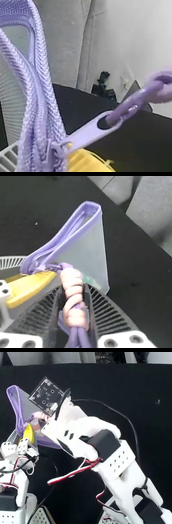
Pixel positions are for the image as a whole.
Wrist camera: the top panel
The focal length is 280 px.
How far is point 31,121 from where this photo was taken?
0.11 metres

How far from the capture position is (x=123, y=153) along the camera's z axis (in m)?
0.48

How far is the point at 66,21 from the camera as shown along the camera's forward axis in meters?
0.57

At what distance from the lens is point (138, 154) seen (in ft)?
1.60

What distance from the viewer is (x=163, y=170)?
0.46 meters

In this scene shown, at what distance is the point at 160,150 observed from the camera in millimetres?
510

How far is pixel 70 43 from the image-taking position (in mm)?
582

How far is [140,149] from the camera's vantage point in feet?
1.64
